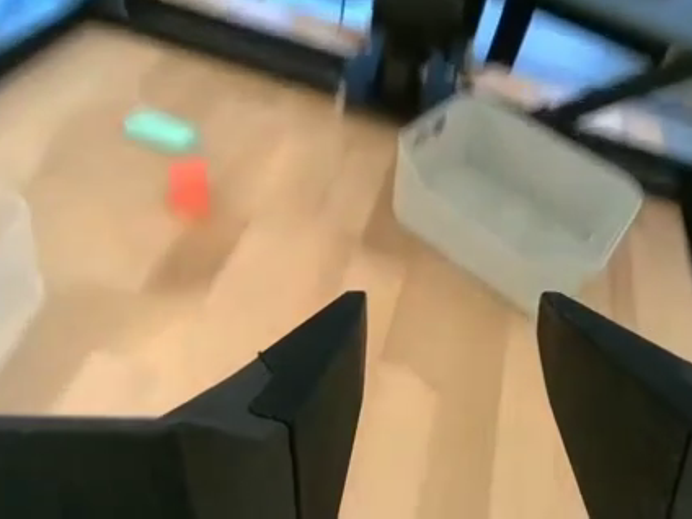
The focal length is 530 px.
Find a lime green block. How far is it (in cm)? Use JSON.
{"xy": [155, 128], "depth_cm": 50.4}
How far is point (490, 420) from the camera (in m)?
0.39
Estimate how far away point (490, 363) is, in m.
0.42
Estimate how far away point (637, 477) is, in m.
0.07
